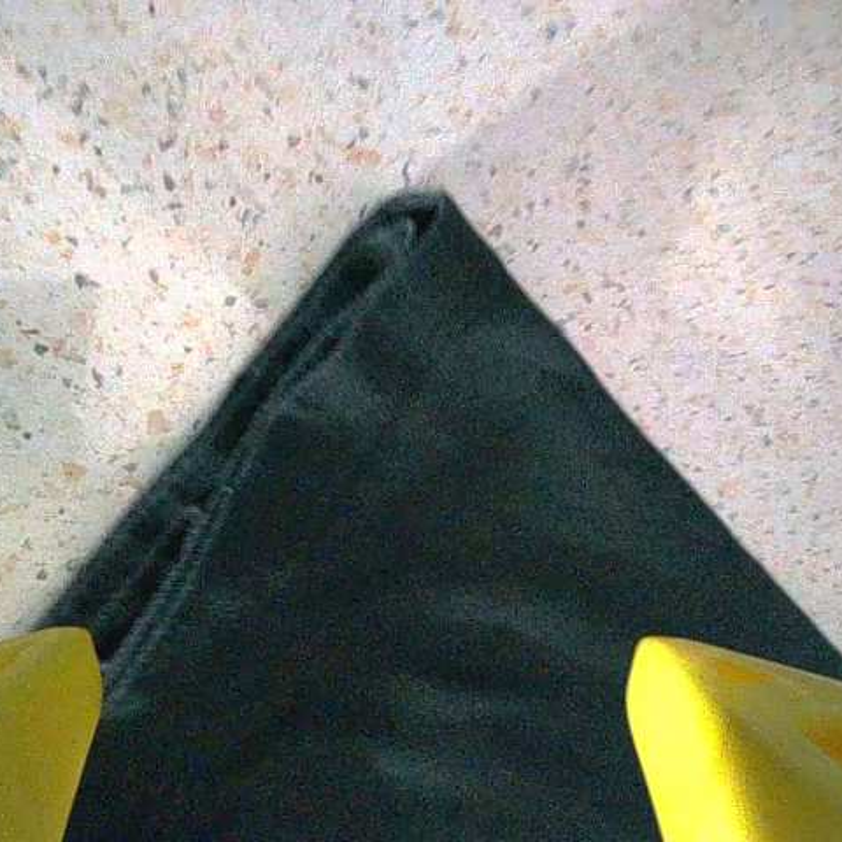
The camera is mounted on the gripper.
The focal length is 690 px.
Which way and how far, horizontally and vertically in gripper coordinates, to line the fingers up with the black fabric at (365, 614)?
right 1 millimeter; down 37 millimeters
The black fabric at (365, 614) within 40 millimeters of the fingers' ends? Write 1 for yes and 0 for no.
0
